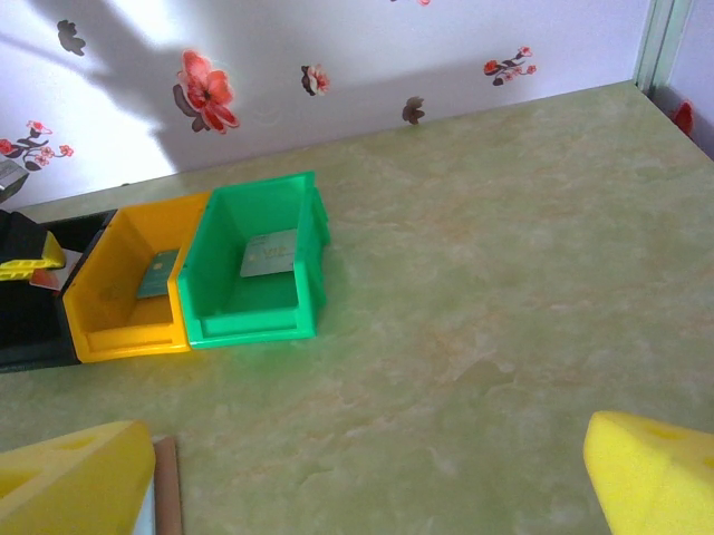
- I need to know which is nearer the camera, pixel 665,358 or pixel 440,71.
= pixel 665,358
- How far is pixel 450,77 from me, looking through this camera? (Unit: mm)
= 597
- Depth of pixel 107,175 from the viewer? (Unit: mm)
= 706
